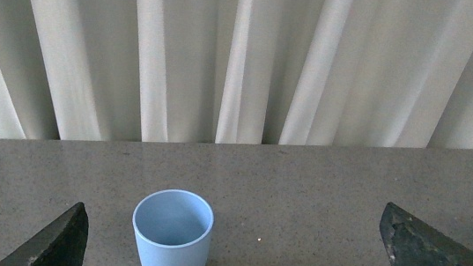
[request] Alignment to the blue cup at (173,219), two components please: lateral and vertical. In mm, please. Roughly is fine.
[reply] 35 mm to the left and 203 mm down.
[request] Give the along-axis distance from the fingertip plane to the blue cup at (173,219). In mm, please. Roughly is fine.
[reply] 220 mm.
